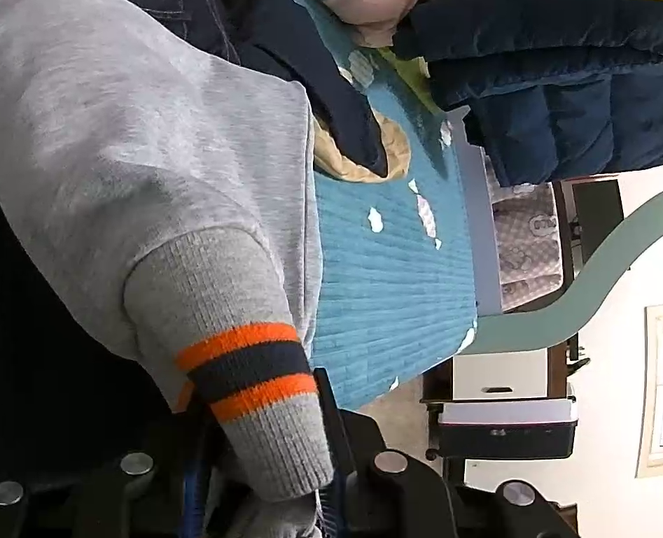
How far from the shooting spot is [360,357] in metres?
0.519

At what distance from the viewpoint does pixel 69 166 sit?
0.102m

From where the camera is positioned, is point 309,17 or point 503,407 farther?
point 503,407

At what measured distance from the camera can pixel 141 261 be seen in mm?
86

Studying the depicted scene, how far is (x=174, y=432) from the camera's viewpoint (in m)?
0.079

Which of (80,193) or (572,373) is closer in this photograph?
(80,193)

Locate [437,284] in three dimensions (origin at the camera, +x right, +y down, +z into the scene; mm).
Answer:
(207, 29, 820)

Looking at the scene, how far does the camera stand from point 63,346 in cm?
17.4

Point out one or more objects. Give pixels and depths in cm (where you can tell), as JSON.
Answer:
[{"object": "teal quilted cover", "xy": [389, 298], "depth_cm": 61.5}, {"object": "grey sweater sleeve", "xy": [123, 137]}]

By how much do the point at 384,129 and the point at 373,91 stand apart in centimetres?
12.0

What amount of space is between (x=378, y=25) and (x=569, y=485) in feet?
7.905

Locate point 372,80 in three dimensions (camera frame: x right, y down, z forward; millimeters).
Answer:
(79, -320, 683)

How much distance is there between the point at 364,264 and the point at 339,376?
0.499 feet

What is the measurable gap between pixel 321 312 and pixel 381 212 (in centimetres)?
23.5

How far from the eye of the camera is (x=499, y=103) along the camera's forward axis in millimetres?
681

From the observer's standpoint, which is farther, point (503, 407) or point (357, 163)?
point (503, 407)

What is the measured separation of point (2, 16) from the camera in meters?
0.113

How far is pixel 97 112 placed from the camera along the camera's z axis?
11.6 cm
